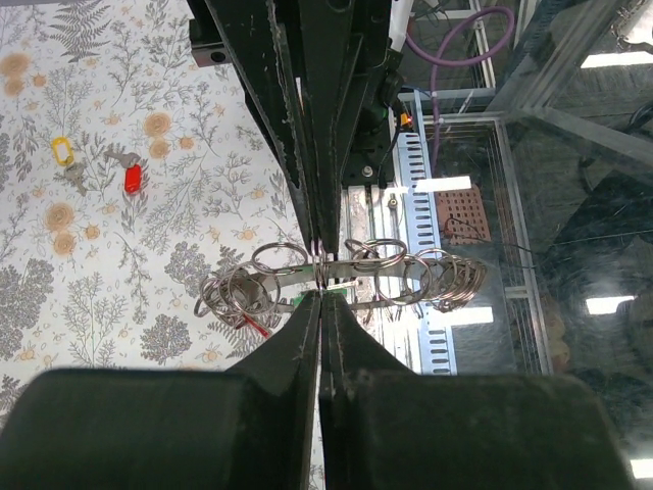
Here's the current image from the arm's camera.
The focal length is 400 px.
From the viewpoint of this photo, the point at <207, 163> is 0.544 metres away.
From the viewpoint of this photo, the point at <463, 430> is 0.031 metres away.
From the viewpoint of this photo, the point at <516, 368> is 0.454 metres away.
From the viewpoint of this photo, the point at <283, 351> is 0.087 metres away.
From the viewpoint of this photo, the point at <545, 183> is 0.519 metres away.
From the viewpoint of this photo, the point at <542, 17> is 0.599 metres away.
